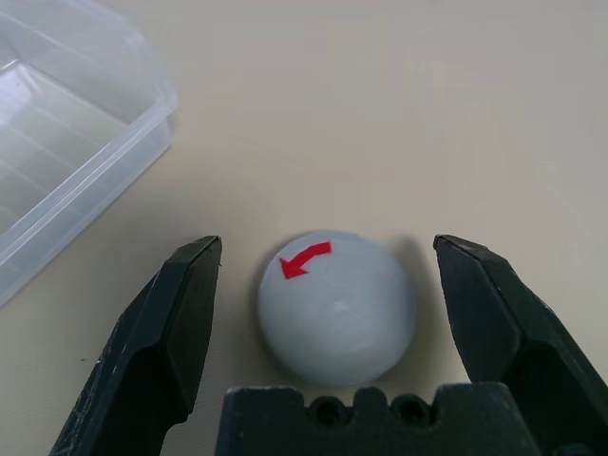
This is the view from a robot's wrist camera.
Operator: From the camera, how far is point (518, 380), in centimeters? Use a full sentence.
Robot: From the viewpoint of this photo, point (518, 380) is 8.0 centimeters away.
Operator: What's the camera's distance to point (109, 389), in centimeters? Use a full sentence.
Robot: Point (109, 389) appears at a camera distance of 6.8 centimeters.
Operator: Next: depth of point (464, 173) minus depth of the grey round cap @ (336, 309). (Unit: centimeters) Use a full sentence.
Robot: Seen from the camera, point (464, 173) lies further off than the grey round cap @ (336, 309) by about 3.2 centimeters.
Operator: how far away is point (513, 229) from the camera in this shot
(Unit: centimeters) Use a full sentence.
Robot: The camera sees point (513, 229) at a depth of 13.8 centimeters.
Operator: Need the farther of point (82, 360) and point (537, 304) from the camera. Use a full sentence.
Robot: In terms of distance to the camera, between point (82, 360) and point (537, 304) the larger belongs to point (82, 360).
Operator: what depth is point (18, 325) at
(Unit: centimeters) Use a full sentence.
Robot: In this image, the depth of point (18, 325) is roughly 12.4 centimeters.
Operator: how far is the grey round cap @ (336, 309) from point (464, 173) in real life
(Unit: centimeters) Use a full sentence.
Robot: As the crow flies, point (464, 173) to the grey round cap @ (336, 309) is 7.9 centimeters.
